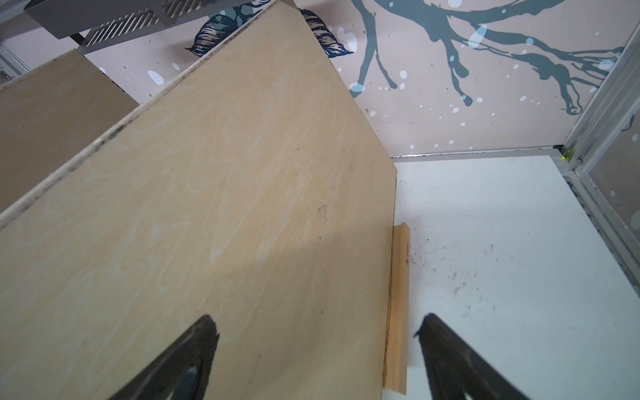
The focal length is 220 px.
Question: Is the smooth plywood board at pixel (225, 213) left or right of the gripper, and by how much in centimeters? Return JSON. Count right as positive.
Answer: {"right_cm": -6}

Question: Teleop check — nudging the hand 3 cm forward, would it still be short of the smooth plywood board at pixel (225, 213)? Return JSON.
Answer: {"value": true}

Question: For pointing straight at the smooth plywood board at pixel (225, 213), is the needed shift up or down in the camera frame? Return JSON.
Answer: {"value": "up"}

